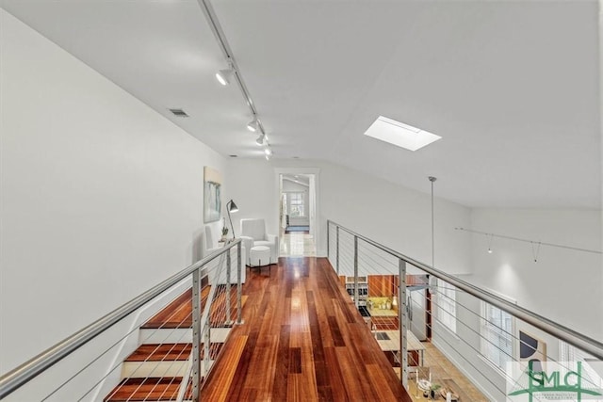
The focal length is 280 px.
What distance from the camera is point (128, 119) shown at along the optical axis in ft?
9.34

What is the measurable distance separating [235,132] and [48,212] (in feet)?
8.74

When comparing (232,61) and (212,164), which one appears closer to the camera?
(232,61)

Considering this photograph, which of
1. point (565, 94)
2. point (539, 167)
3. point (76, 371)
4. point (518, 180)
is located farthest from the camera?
point (518, 180)

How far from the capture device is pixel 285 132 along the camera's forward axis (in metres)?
4.23

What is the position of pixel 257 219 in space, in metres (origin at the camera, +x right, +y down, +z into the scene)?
(-0.97, 0.42, 6.28)

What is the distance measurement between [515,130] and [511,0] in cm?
138

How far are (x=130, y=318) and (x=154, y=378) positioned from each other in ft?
2.14

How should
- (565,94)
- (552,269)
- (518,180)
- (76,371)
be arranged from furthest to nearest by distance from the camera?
(552,269) > (518,180) > (76,371) > (565,94)

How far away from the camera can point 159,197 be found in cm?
352

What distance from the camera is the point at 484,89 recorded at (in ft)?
6.80

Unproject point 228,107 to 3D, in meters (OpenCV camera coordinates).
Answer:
(-0.82, -1.05, 3.17)

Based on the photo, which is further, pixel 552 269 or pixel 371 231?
pixel 371 231

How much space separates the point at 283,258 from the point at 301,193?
841cm

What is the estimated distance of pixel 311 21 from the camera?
5.43ft

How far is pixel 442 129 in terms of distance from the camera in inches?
117

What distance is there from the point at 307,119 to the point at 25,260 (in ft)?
9.55

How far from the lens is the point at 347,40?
1840 mm

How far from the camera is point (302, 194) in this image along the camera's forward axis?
14.8 meters

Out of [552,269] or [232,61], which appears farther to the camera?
[552,269]

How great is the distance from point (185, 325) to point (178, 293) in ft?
3.40

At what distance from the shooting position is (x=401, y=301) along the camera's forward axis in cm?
194

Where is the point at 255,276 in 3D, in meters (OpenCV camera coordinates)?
(-0.81, 1.34, 5.03)
